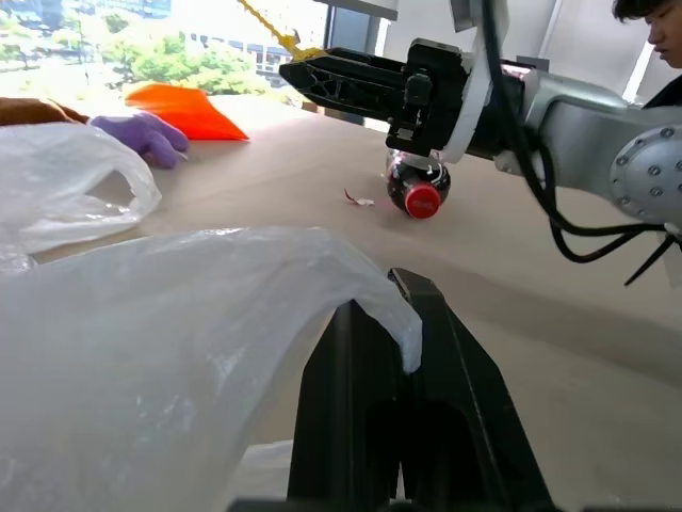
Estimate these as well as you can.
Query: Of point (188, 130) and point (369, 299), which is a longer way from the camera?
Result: point (188, 130)
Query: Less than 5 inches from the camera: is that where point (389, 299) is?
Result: yep
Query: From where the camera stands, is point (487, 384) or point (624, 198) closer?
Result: point (487, 384)
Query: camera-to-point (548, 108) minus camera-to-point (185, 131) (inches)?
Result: -12.4 inches
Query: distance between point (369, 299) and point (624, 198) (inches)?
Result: 8.3 inches
